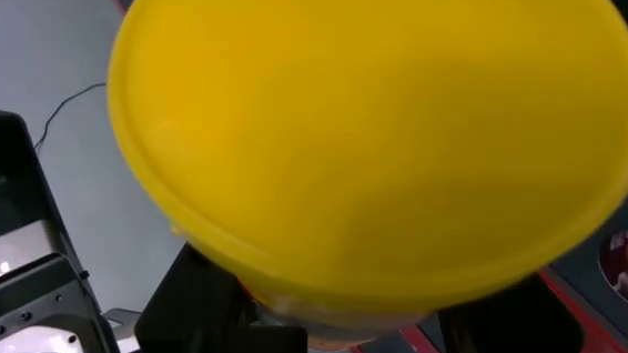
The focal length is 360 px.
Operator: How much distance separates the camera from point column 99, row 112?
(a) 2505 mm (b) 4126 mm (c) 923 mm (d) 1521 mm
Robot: (d)
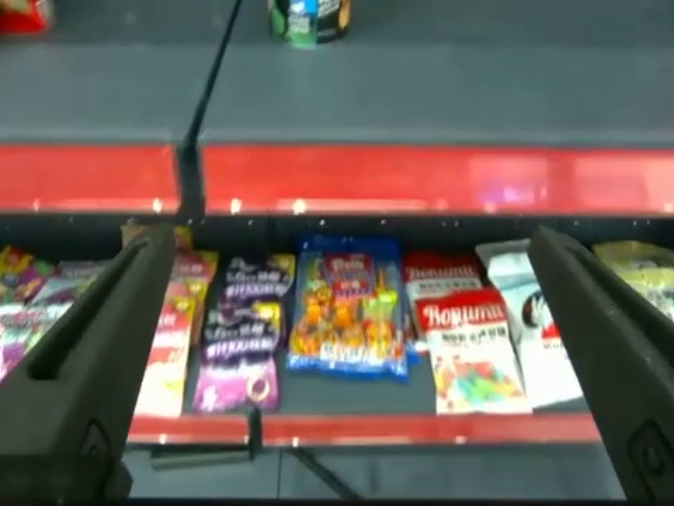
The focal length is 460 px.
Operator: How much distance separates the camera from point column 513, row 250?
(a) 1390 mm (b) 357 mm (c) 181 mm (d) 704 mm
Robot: (d)
